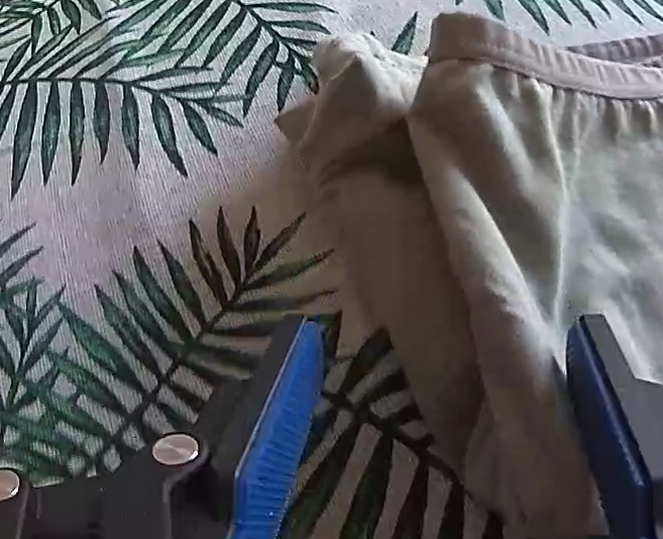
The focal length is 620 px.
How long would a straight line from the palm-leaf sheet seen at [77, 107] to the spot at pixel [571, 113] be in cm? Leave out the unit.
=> 16.0
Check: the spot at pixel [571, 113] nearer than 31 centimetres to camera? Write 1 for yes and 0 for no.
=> 1
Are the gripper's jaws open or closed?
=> The gripper's jaws are open.
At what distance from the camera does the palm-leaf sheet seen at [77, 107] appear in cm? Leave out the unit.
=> 20.0
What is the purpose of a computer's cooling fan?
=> A cooling fan moves air to carry heat away from the computer's components.
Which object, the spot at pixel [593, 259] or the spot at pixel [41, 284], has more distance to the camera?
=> spot at pixel [41, 284]
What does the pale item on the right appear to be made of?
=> It appears to be made of soft woven or knitted fabric.
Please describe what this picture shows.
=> A gripper with blue-padded jaws is positioned over a pale garment with a gathered waistband, which lies on a white cloth printed with green leaves.
